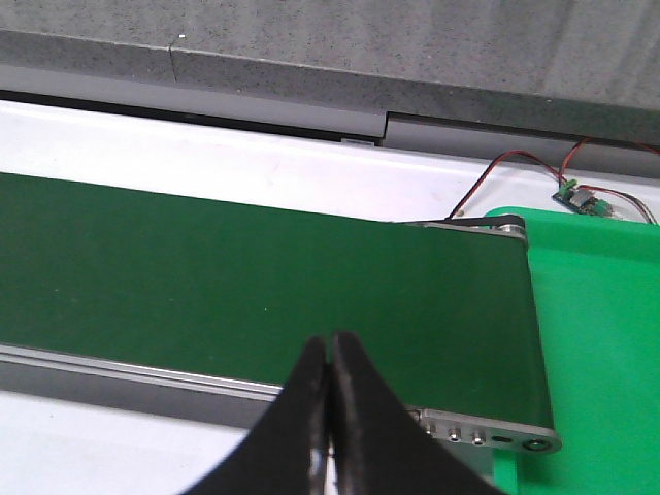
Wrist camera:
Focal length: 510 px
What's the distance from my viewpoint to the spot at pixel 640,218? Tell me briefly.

517 mm from the camera.

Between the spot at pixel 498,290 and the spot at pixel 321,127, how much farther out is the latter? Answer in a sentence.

Depth difference is 222 mm.

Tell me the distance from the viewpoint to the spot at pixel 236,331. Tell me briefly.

Looks like 327 mm.

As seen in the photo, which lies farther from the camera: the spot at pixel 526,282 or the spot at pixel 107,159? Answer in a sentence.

My answer is the spot at pixel 107,159.

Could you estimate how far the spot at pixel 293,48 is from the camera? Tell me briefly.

About 528 mm from the camera.

